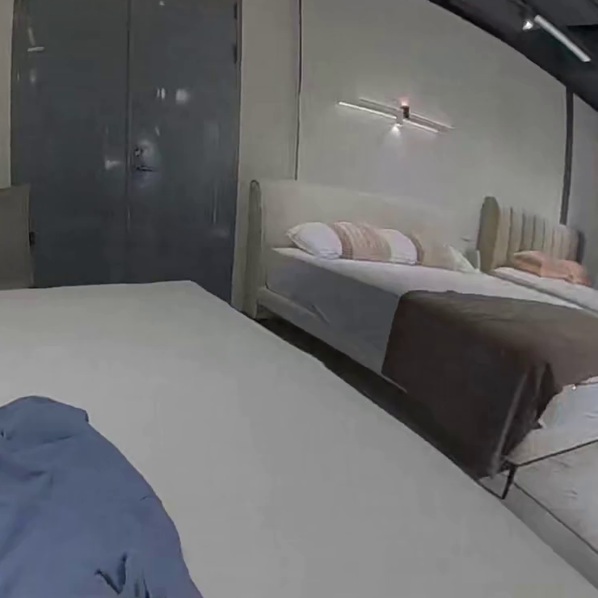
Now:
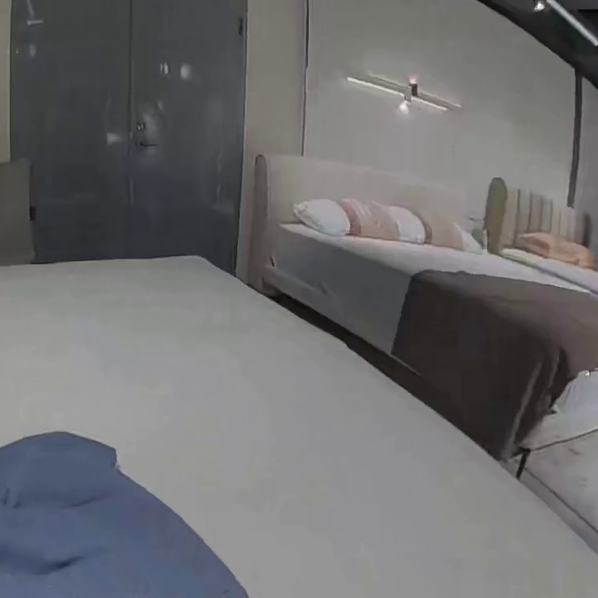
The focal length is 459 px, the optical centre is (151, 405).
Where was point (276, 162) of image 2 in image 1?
[270, 187]
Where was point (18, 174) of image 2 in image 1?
[19, 199]
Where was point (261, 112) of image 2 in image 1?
[255, 138]
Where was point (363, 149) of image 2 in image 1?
[356, 173]
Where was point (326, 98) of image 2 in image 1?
[319, 122]
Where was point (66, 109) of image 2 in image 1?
[65, 135]
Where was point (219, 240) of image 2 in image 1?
[214, 264]
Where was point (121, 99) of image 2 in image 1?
[119, 126]
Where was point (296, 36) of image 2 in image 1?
[289, 62]
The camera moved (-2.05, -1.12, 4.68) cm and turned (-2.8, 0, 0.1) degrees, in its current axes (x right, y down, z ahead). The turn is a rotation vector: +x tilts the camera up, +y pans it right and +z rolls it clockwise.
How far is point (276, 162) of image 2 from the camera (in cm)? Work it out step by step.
Match in image 1: (270, 187)
Lens distortion: too large to triangulate
Depth by eye ≈ 257.1 cm
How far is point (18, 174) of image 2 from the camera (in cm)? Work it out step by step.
Match in image 1: (19, 199)
Lens distortion: too large to triangulate
Depth by eye ≈ 172.7 cm
